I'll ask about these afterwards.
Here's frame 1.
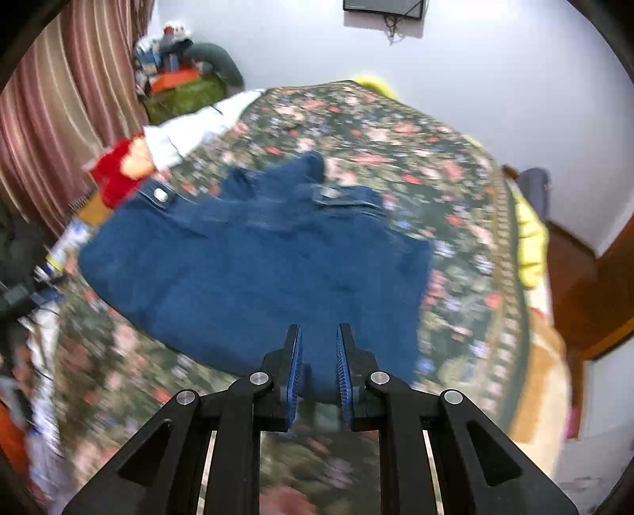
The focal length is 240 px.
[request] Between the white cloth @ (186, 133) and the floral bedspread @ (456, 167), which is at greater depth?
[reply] The white cloth
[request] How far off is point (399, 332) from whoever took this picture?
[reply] Approximately 22.0 cm
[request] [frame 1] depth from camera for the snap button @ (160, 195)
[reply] Approximately 34.5 cm
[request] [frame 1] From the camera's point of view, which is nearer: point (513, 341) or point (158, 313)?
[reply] Point (513, 341)
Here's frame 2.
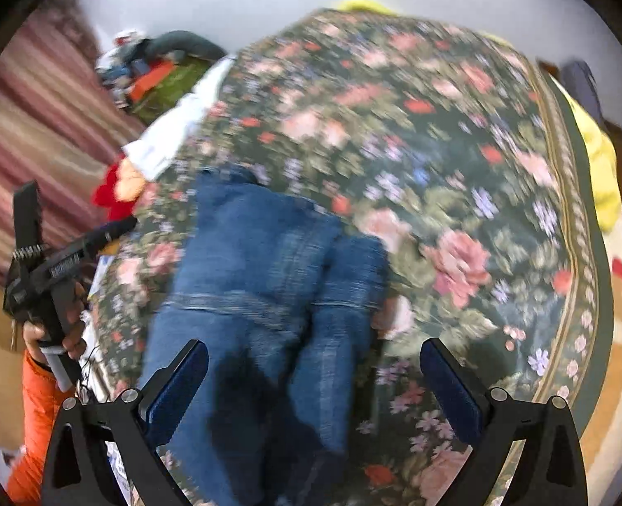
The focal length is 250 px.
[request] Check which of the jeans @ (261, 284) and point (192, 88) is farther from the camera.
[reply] Point (192, 88)
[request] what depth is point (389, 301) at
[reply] Approximately 18.7 cm
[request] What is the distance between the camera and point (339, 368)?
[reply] Approximately 12.7 cm
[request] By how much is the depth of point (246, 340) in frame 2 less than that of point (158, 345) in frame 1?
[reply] 10.9 cm
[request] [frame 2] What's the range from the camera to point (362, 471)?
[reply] Approximately 12.7 cm
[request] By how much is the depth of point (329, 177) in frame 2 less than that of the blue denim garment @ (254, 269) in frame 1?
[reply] 4.8 cm
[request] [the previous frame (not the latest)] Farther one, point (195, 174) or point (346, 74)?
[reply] Point (346, 74)
